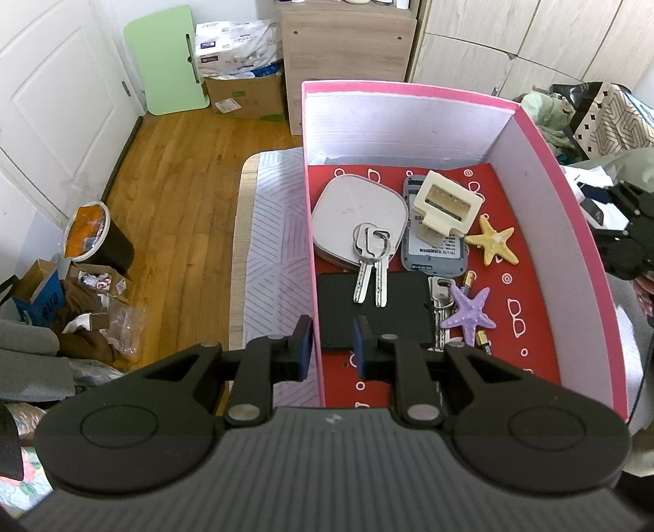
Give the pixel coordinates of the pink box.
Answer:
[596,262]

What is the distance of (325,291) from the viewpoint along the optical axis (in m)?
0.230

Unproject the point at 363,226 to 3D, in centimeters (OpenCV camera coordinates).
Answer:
(2.5, -2.0, 23.8)

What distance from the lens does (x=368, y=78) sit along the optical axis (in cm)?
101.2

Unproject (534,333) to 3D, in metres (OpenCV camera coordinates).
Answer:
(0.172, 0.069, 0.211)

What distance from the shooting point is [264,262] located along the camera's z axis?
25.8 cm

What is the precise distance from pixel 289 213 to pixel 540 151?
0.237 metres

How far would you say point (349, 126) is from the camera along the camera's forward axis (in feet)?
0.835

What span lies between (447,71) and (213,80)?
965 mm

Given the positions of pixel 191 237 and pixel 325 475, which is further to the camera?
pixel 191 237

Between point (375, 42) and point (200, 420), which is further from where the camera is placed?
point (375, 42)

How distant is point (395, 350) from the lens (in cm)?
9.1

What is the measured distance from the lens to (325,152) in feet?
0.922

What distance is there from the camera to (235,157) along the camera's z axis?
48.04 inches

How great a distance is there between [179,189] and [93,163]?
46.3 cm

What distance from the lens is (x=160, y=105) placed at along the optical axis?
1.325m

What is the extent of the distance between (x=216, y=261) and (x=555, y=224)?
3.302 feet
